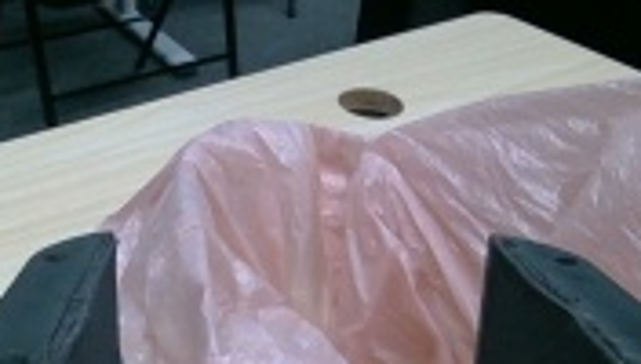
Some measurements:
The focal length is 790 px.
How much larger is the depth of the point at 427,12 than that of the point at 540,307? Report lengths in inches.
approximately 68.1 in
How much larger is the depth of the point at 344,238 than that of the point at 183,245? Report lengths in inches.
approximately 2.7 in
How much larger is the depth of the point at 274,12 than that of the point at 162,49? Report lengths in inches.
approximately 13.7 in
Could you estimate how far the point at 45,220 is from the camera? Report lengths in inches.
approximately 17.5 in
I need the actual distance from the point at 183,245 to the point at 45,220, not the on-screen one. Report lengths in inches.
approximately 11.5 in
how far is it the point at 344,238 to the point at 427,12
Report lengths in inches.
approximately 64.4 in
